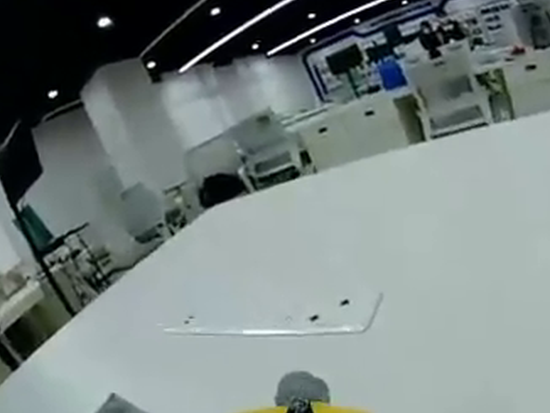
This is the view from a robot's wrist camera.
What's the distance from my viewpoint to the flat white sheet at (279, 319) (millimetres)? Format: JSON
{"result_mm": 362}

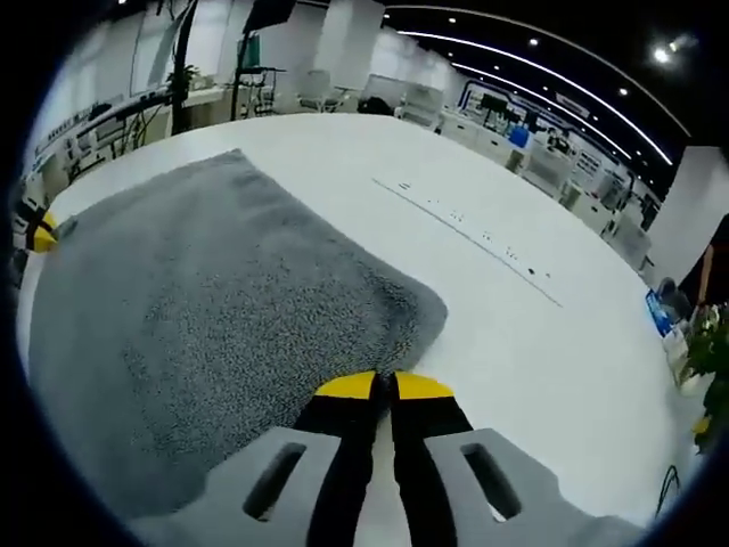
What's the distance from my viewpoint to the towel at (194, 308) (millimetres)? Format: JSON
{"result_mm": 114}

